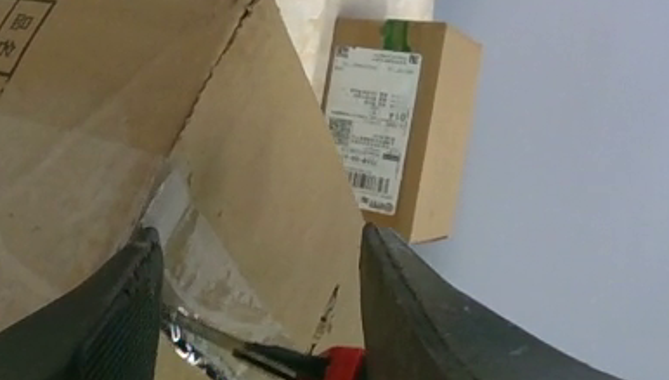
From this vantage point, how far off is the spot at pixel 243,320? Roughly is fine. 19 cm
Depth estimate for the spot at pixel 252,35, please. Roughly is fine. 18 cm
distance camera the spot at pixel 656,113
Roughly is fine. 82 cm
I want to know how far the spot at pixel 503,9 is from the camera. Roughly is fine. 87 cm
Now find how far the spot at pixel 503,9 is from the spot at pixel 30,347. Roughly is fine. 85 cm
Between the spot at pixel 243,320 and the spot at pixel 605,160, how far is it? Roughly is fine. 73 cm
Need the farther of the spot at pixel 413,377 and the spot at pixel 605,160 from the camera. the spot at pixel 605,160
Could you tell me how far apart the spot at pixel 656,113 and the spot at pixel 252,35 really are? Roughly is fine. 74 cm
